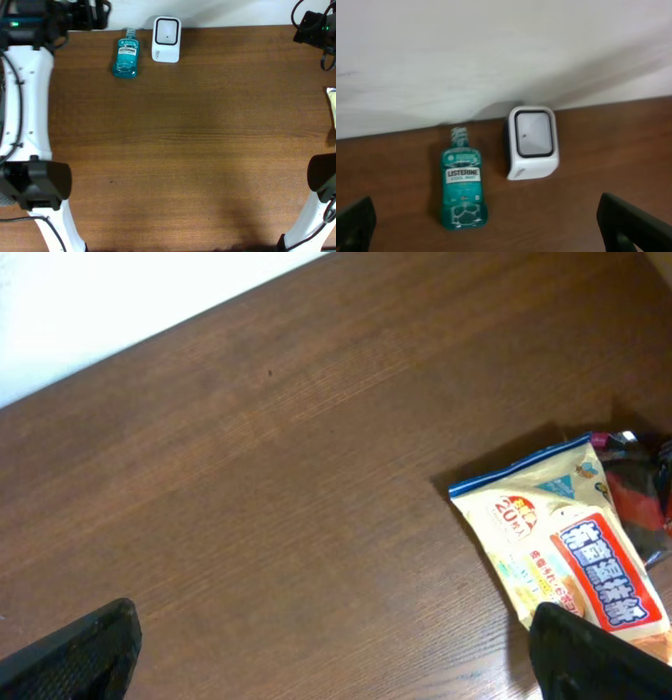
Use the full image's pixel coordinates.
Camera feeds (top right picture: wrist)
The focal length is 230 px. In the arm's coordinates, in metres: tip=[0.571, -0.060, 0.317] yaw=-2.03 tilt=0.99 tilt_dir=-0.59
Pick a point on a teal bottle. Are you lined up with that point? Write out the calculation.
Teal bottle: at (462, 187)
Where the gripper would land if lowered vertically: (448, 242)
Offset right in the picture ≈ 0.014 m
Offset up in the picture ≈ 0.080 m
Picture right, in the arm's axes = (cos(yaw), sin(yaw)) = (cos(-2.03), sin(-2.03)) = (-0.443, -0.896)
Picture up, in the arm's axes = (-sin(yaw), cos(yaw)) = (0.896, -0.443)
Move = offset right × picture right + offset up × picture up = 0.014 × (-0.443, -0.896) + 0.080 × (0.896, -0.443) = (0.065, -0.048) m
New position = tip + move = (0.571, -0.060) + (0.065, -0.048) = (0.636, -0.108) m
Distance to move = √(0.065² + (-0.048)²) = 0.081 m
Lined up (within 0.02 m)? 0.081 ≥ 0.02, so no
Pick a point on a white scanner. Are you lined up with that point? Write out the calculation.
White scanner: at (533, 142)
Where the gripper would land if lowered vertically: (448, 242)
Offset right in the picture ≈ 0.133 m
Offset up in the picture ≈ 0.160 m
Picture right, in the arm's axes = (cos(yaw), sin(yaw)) = (cos(-2.03), sin(-2.03)) = (-0.443, -0.896)
Picture up, in the arm's axes = (-sin(yaw), cos(yaw)) = (0.896, -0.443)
Move = offset right × picture right + offset up × picture up = 0.133 × (-0.443, -0.896) + 0.160 × (0.896, -0.443) = (0.084, -0.190) m
New position = tip + move = (0.571, -0.060) + (0.084, -0.190) = (0.655, -0.250) m
Distance to move = √(0.084² + (-0.190)²) = 0.208 m
Lined up (within 0.02 m)? 0.208 ≥ 0.02, so no
